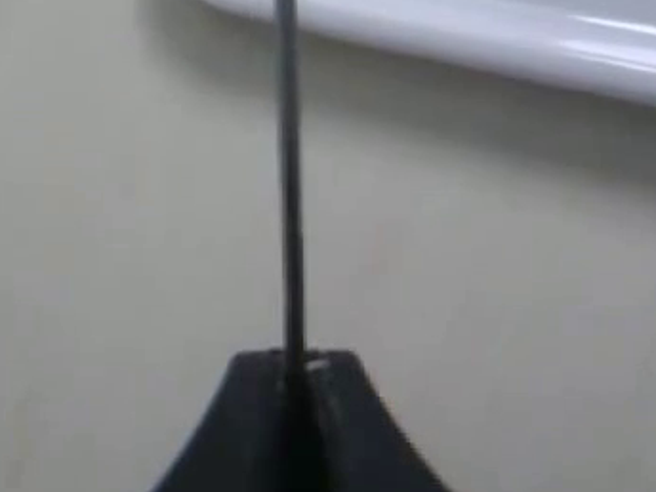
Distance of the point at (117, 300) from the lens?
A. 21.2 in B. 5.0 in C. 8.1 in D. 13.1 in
C. 8.1 in
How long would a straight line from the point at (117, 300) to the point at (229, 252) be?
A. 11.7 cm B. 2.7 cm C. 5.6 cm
B. 2.7 cm
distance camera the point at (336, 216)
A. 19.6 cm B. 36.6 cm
A. 19.6 cm
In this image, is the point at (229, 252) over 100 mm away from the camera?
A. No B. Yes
B. Yes
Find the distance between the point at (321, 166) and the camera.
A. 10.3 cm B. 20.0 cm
B. 20.0 cm
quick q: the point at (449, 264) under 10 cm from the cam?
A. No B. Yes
A. No
